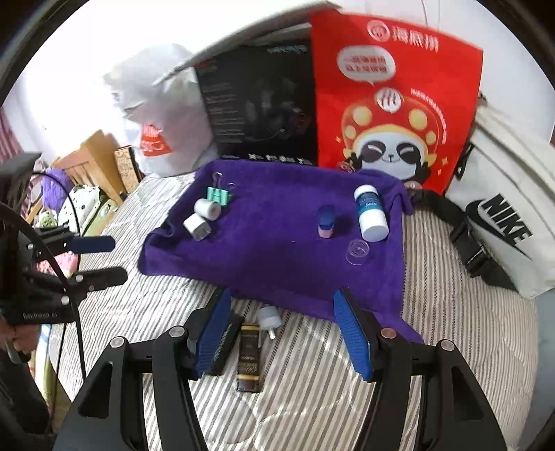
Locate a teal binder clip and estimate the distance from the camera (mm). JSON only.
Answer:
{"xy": [219, 195], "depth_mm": 336}

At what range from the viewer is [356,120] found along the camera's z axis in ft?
0.837

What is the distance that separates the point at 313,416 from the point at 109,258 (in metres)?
0.424

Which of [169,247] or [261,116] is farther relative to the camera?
[261,116]

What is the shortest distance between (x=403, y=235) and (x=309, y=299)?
0.572ft

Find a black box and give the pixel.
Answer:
(226,343)

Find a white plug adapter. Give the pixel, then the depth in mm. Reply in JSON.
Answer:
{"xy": [196, 226], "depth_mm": 287}

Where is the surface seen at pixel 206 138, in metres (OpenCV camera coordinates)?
(-0.156, -0.200, 0.390)

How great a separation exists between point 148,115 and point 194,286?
30.0 cm

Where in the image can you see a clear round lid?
(358, 252)

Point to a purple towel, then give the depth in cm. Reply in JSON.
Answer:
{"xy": [277, 249], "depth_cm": 27.7}

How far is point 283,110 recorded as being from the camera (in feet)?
0.976

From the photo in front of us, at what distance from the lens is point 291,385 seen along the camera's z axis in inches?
7.04

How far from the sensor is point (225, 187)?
0.368m

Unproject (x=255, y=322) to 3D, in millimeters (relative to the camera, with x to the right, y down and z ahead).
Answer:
(-30, 98, 226)

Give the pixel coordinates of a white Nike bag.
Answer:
[503, 221]

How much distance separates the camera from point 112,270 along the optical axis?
13.7 centimetres

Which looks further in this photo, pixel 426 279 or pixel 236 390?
pixel 426 279

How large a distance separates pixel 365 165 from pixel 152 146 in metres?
0.390

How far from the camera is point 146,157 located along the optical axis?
1.214 ft

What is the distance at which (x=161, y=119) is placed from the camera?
0.289 m

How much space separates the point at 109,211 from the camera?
798 mm
